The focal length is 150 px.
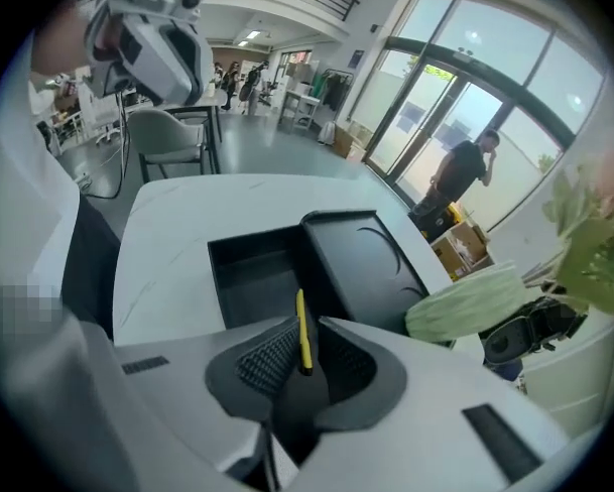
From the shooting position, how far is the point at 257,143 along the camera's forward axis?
2.041 meters

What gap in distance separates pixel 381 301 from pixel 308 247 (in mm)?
112

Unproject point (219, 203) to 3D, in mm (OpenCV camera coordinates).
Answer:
(-161, -78, 253)

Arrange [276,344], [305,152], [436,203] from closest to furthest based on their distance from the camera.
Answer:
[276,344]
[436,203]
[305,152]

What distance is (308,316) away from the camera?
0.186 m

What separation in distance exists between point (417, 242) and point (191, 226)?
0.546 m

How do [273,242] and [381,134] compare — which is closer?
[273,242]

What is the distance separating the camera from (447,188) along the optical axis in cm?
107.3

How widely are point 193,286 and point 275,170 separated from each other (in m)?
1.861

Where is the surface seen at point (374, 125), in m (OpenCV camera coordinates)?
(1.334, -2.412, 2.402)

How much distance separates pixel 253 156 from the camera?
1797 millimetres

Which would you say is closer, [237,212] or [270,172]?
[237,212]

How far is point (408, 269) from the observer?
0.208 m

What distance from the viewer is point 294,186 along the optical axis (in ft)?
1.138

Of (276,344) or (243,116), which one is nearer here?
(276,344)

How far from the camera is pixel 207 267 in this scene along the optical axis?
18.9cm

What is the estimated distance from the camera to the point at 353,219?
229 millimetres

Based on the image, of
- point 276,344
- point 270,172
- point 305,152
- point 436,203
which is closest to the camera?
point 276,344

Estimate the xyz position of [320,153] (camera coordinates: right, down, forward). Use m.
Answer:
(0.224, -1.637, 2.445)

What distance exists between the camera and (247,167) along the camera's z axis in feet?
5.326

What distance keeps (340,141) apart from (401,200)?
1683 mm

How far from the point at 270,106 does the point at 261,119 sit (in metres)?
0.910

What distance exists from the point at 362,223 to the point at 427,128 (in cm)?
302.2
